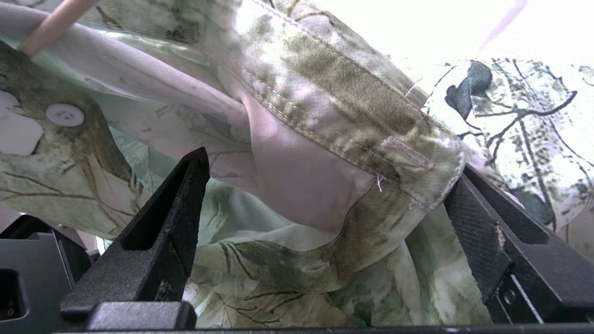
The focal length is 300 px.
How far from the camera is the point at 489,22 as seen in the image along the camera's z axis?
0.19 metres

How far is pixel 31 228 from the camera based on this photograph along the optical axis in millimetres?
394

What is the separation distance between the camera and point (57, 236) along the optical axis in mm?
396

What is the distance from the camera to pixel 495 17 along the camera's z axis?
18.8 cm

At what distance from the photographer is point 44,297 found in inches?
13.72

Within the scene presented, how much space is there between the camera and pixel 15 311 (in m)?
0.33
